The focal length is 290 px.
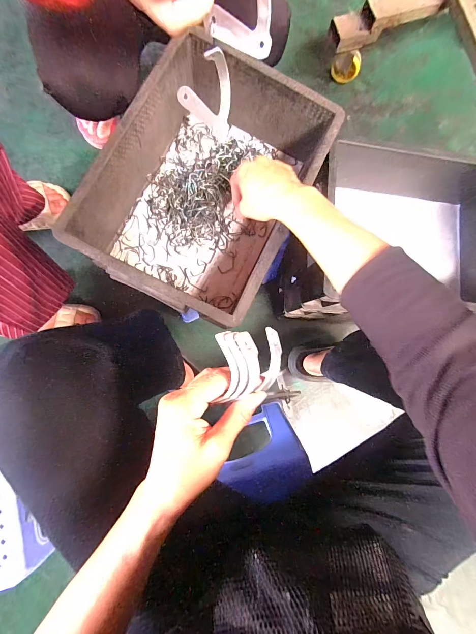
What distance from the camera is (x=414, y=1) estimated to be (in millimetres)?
667

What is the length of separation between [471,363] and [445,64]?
1077 mm

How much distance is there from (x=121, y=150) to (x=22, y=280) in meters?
0.29

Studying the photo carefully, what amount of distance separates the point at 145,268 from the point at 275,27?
0.47 metres

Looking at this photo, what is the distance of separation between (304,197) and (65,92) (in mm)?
436

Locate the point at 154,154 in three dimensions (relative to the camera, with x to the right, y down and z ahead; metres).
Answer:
(-0.129, -0.252, 0.447)

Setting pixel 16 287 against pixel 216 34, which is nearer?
pixel 216 34

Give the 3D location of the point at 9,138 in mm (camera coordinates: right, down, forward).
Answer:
(-559, -438, 707)

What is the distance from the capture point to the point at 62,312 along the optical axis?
0.62 meters

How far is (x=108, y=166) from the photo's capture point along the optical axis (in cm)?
35.1

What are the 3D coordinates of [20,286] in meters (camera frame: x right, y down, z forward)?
(-0.368, -0.051, 0.489)

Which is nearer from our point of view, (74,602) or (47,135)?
(74,602)

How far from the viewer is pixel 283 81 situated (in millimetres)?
385

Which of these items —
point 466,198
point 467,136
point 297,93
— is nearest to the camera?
point 297,93

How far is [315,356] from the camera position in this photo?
0.68m

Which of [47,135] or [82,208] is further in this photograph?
[47,135]

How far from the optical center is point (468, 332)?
198mm

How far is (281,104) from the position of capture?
16.39 inches

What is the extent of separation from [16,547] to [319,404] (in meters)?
0.67

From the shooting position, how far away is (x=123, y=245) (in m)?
0.45

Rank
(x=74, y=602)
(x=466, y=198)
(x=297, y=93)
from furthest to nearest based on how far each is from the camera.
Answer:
1. (x=466, y=198)
2. (x=297, y=93)
3. (x=74, y=602)

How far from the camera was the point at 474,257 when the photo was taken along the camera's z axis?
55.4 centimetres

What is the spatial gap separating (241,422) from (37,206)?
2.141ft
